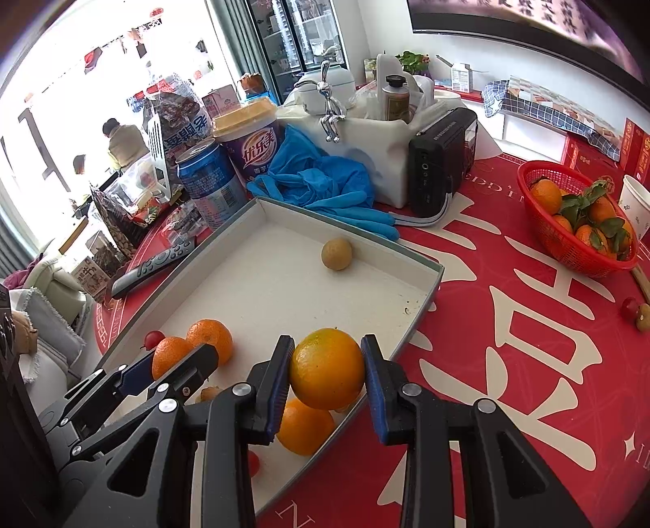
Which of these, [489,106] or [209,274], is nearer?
[209,274]

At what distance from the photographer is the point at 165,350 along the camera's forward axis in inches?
4.84

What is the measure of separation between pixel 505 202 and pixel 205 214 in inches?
14.14

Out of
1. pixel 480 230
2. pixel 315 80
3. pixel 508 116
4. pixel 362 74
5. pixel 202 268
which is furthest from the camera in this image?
pixel 362 74

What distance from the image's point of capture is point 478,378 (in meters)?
0.14

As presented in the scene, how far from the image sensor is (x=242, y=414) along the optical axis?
0.07 meters

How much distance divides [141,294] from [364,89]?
1.162 feet

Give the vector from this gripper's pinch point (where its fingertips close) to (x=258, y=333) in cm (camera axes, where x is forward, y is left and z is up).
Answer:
(6.4, 5.6, -0.8)

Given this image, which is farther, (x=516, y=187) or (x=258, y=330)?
(x=516, y=187)

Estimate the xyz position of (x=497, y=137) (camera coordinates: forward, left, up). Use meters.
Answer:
(1.033, -0.986, 0.817)

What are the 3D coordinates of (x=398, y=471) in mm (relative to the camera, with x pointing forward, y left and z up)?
(114, -43, -117)

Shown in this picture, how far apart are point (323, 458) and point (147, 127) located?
1.751 ft

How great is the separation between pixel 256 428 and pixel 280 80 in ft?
8.85

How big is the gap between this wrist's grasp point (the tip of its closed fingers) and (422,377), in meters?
0.07

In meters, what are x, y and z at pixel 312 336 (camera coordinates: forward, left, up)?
(0.108, 0.007, -0.026)

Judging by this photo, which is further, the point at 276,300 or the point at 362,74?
the point at 362,74

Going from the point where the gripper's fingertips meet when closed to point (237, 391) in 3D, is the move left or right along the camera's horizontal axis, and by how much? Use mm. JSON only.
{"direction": "left", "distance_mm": 31}

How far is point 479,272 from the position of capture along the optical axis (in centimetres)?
18.7

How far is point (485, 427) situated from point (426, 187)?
0.20 meters

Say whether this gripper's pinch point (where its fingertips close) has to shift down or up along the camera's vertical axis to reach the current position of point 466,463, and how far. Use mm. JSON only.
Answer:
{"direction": "down", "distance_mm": 23}

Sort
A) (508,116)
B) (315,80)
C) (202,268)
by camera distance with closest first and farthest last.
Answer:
(315,80) < (202,268) < (508,116)

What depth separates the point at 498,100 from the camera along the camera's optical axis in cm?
82.5

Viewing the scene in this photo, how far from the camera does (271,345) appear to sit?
7.24 inches

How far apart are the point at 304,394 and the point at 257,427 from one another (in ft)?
0.11

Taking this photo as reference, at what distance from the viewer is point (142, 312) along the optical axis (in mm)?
197

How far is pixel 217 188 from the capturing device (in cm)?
24.8

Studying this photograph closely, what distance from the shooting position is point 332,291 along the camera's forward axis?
0.666 feet
